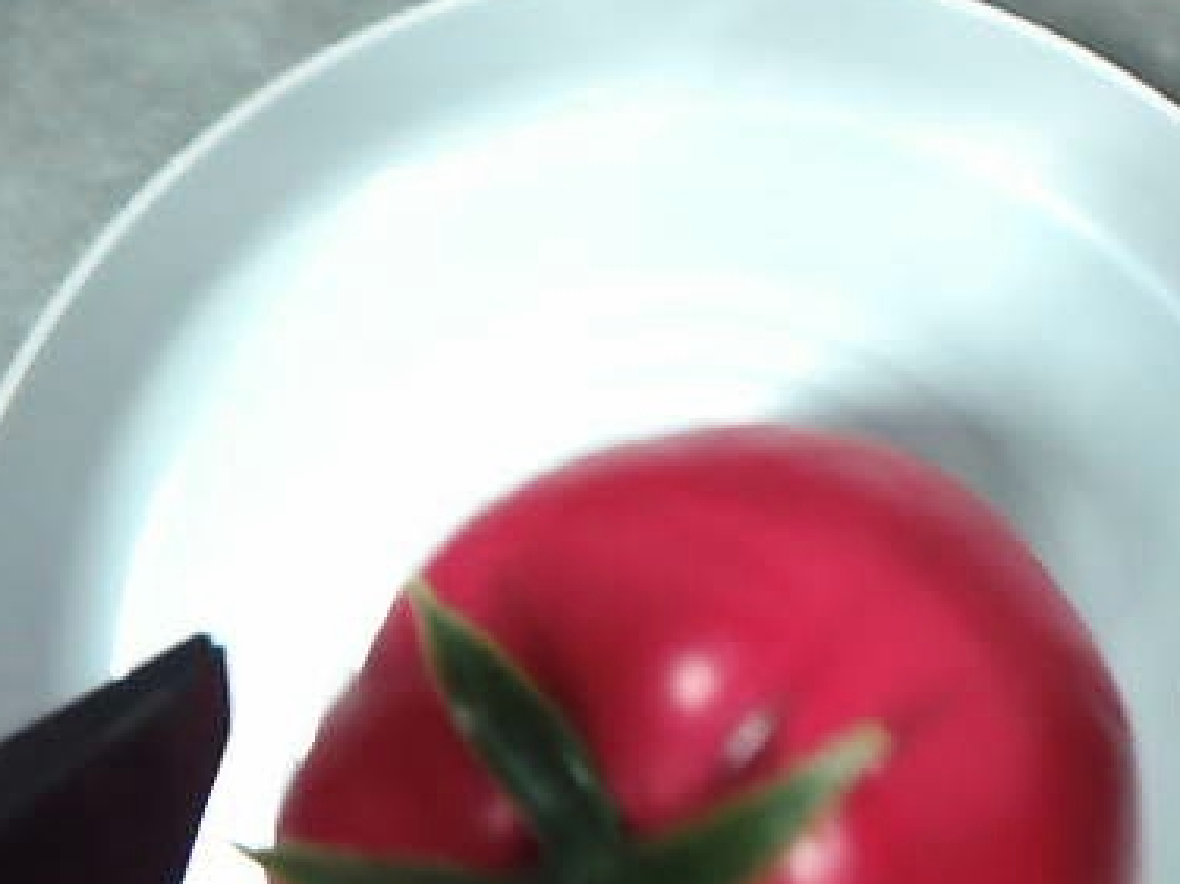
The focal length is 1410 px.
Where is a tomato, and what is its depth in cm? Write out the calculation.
Location: (734, 630)
Edges: (303, 759), (1128, 759)
Apparent size = 1128 - 303 = 825 px
True size ≈ 7.3 cm
Depth = focal length * true size / apparent size = 1410 * 7.3 / 825 = 12.5 cm
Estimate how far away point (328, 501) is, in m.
0.185
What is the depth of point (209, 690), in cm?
11.9
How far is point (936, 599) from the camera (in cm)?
12.3
